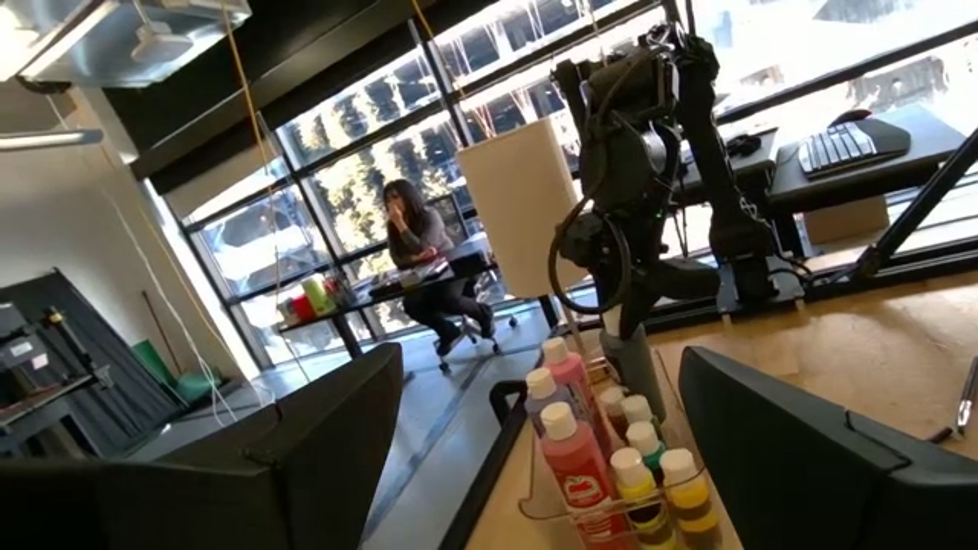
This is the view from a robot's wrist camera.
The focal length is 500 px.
Are the gripper fingertips closer than 8.4 inches to the pink bottle at column 575, row 475? True or false?
False

